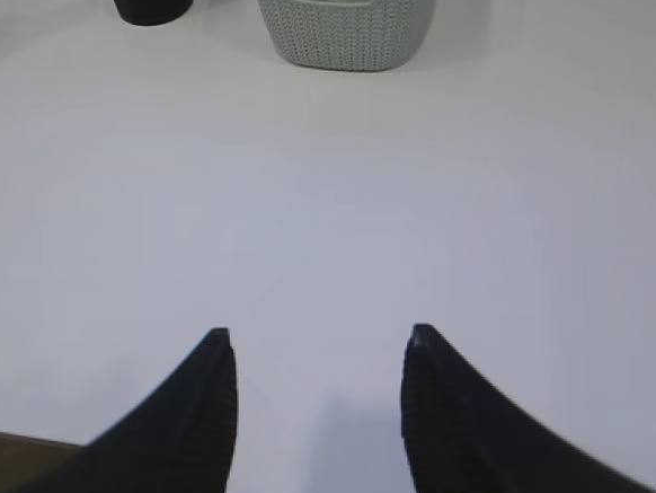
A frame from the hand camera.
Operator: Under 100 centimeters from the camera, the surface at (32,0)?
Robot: yes
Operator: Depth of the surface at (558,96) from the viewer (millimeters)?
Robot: About 467 millimeters.
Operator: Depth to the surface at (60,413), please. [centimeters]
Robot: Maybe 34.1 centimeters.
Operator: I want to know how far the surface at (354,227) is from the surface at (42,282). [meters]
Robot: I'd say 0.225 meters.
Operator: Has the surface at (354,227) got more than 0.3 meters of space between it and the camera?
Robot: yes
